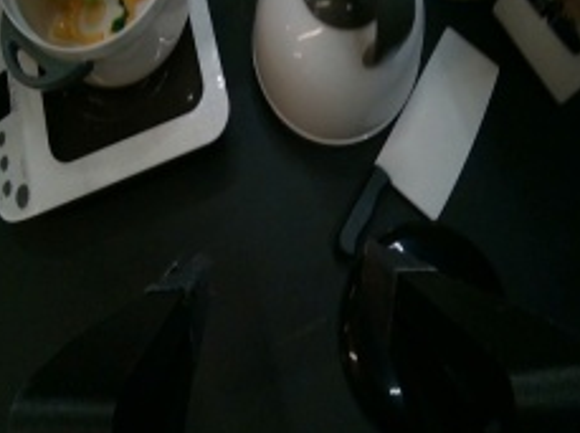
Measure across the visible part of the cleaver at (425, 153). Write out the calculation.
Real size ≈ 5.3 cm
Edges: (391, 136), (461, 171)
Size in pixels = √((461 − 391)² + (171 − 136)²) = 78 px
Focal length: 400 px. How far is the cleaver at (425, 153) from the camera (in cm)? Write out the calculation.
Depth = focal length × real size ÷ size in pixels = 400 × 5.3 ÷ 78 = 27.2 cm
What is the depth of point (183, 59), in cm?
28.6
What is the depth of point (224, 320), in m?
0.28
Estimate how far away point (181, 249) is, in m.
0.29
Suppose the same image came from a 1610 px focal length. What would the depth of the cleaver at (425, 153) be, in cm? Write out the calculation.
Depth = focal length × real size ÷ size in pixels = 1610 × 5.3 ÷ 78 = 109.4 cm
